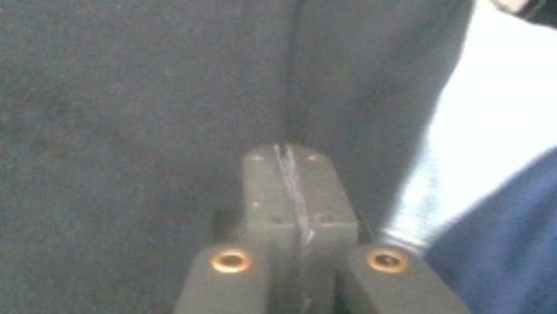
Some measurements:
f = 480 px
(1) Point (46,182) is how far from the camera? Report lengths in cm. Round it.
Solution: 13 cm
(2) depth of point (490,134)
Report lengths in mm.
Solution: 218 mm
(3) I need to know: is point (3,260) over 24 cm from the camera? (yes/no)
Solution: No
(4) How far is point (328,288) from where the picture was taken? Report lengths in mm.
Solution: 83 mm
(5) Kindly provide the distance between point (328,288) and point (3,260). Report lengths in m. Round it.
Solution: 0.09 m
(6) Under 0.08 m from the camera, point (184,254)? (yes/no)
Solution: No
